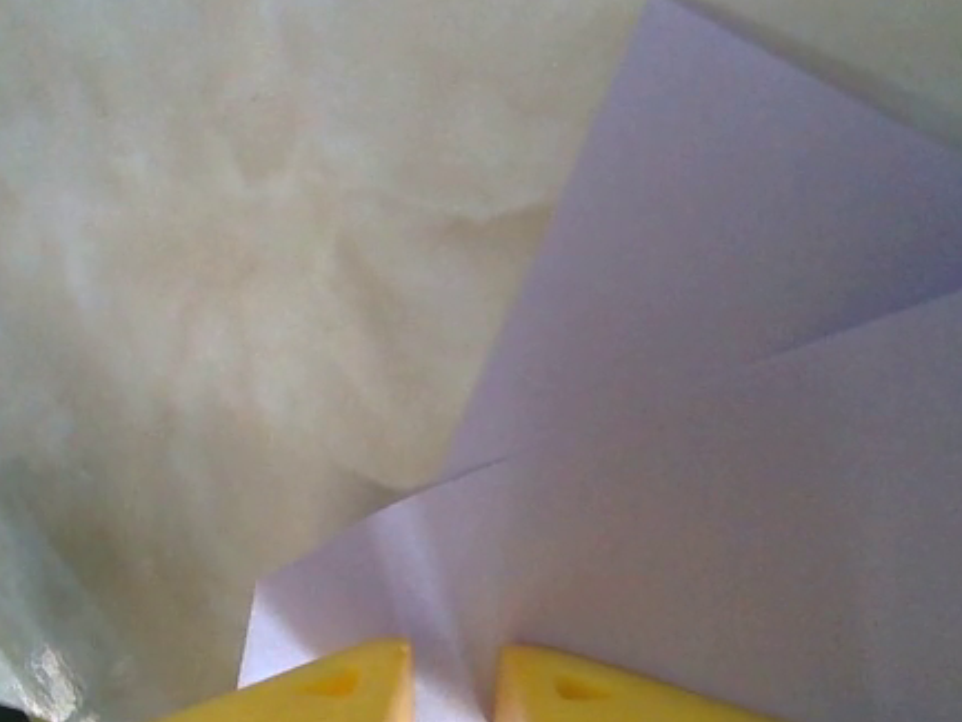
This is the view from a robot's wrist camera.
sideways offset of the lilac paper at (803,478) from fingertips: right 1 inch
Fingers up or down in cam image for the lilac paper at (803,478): up
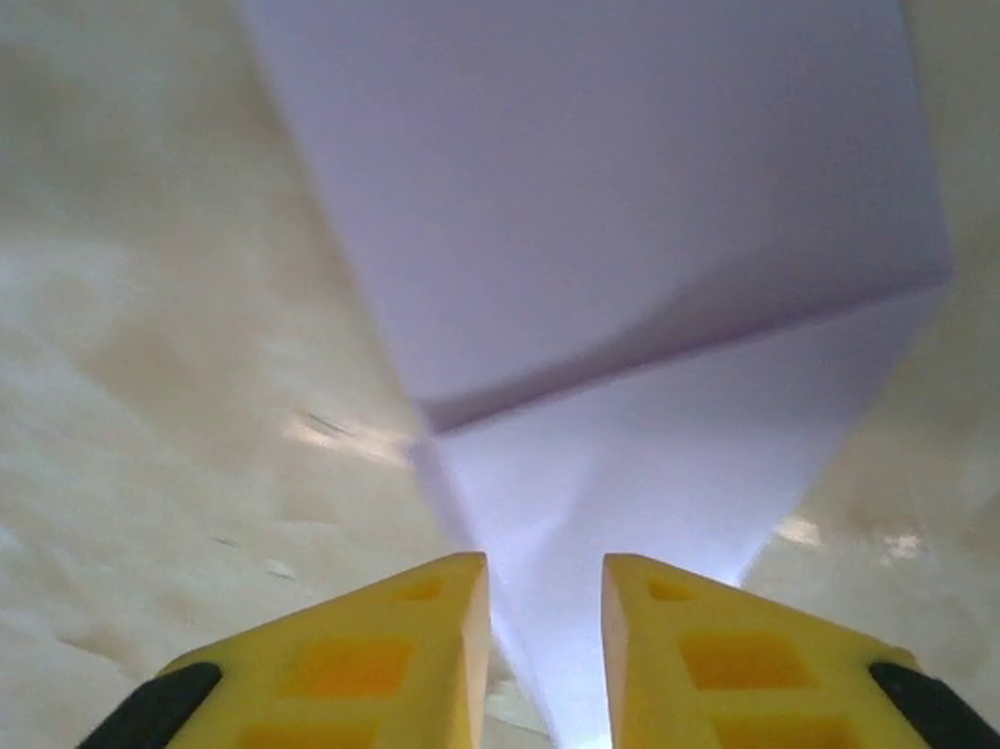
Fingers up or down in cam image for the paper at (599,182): up
